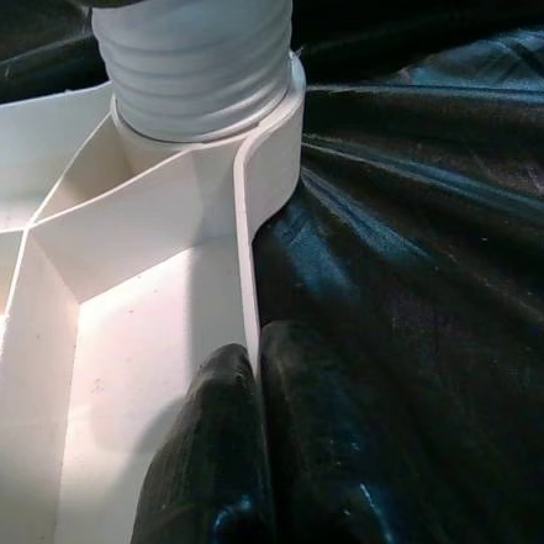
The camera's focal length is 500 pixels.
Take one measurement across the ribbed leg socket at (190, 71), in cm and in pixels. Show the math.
Physical span ≈ 4.5 cm
Opposite edges: (107, 71), (288, 71)
Span in pixels = 288 - 107 = 181 px
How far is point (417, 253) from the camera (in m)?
0.14
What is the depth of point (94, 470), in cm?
12.3
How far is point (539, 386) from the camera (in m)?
0.11
